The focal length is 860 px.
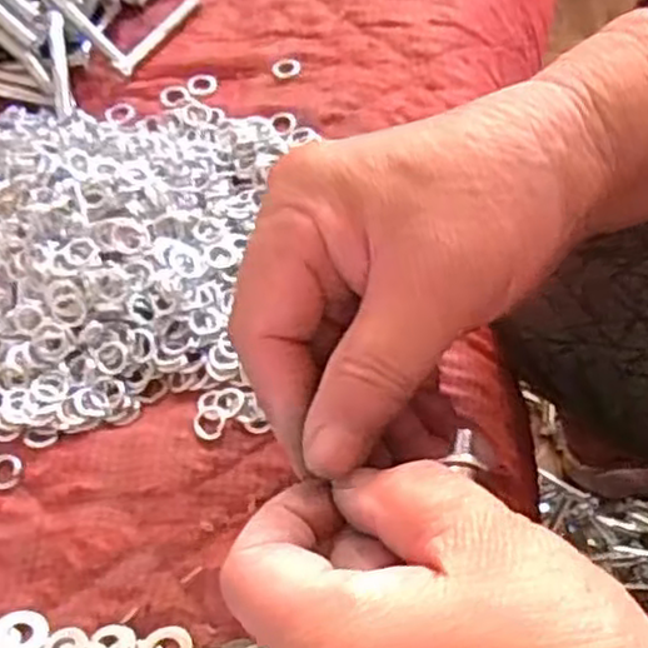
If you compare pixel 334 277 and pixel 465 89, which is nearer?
pixel 334 277

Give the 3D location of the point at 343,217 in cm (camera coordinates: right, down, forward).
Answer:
(0.6, -2.8, 23.9)

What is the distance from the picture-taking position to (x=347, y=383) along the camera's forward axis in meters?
0.234

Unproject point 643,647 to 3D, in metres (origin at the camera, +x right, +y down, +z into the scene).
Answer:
(0.069, 0.070, 0.173)

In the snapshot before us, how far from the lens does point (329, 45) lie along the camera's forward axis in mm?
412

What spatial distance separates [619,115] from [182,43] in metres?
0.239

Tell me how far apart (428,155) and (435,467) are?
0.083 meters

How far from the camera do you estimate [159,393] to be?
31.7 centimetres

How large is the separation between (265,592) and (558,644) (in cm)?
7.1

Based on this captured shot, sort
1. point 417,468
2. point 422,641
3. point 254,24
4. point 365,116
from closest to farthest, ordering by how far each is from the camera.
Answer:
point 422,641, point 417,468, point 365,116, point 254,24

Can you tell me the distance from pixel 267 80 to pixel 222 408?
16.7cm

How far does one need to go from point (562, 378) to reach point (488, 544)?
0.164 metres

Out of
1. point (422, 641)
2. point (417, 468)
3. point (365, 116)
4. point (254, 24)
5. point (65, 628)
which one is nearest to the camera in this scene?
point (422, 641)

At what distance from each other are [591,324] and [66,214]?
7.87 inches

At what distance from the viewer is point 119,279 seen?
323mm

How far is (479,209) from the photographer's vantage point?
0.748 ft

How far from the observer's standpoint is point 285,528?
0.227 m

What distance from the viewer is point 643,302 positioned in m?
0.308

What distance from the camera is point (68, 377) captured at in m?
0.316

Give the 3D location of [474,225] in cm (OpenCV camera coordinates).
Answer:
(4.0, -2.5, 22.7)

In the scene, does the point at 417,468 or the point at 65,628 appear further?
the point at 65,628

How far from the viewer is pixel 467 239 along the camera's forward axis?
0.227 meters

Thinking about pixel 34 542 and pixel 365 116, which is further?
pixel 365 116
